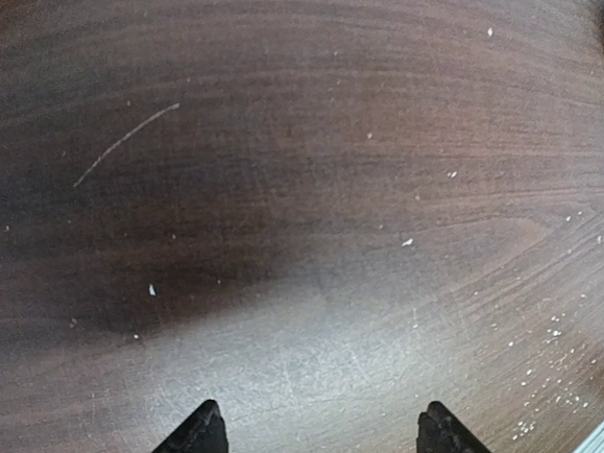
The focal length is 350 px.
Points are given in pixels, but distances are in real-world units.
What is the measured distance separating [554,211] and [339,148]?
0.177 m

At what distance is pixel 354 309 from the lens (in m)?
0.162

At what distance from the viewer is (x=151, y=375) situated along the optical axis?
0.440 feet

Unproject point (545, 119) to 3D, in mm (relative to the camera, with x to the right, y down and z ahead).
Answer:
(177, -81, 207)

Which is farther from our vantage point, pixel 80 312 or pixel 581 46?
pixel 581 46

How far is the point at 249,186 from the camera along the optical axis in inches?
5.75

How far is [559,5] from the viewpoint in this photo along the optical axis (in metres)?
0.223

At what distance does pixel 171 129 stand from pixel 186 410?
4.83 inches

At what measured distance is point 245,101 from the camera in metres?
0.144

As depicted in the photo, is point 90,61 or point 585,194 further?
point 585,194

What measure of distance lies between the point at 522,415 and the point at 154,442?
261mm

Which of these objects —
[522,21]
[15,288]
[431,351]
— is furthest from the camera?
[522,21]

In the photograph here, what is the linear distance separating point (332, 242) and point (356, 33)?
0.106 metres

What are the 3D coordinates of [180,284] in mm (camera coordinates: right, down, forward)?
(-50, 24, 138)

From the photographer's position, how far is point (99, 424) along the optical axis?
126mm

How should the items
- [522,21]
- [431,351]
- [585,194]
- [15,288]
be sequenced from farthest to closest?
[585,194]
[522,21]
[431,351]
[15,288]

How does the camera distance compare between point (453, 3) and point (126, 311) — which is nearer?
point (126, 311)

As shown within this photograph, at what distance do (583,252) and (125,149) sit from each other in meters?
0.327

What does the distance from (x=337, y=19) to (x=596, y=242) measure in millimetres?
282

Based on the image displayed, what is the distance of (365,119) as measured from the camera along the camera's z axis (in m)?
0.161

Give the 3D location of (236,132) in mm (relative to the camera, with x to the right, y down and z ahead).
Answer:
(-28, -40, 143)

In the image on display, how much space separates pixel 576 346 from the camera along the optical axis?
23.3cm

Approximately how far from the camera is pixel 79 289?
125mm
